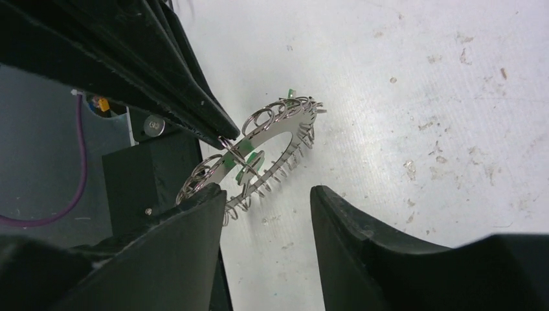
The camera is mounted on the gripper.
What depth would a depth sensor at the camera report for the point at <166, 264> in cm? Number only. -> 7.1
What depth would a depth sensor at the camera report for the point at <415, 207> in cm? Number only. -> 29.1
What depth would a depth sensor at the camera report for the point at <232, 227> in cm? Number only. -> 32.6
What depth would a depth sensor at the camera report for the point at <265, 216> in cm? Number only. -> 32.0
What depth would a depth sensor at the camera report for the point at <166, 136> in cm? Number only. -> 35.7
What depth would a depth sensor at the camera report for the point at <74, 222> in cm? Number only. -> 36.8
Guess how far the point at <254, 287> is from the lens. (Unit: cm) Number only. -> 31.2
